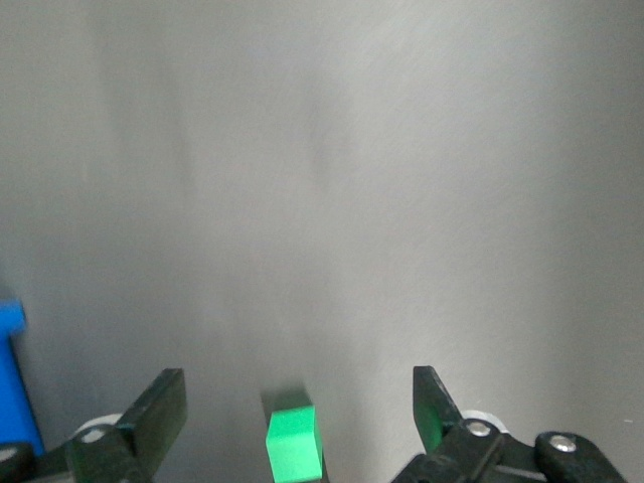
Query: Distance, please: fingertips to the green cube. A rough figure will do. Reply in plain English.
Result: The distance from the fingertips to the green cube is 0.12 meters.
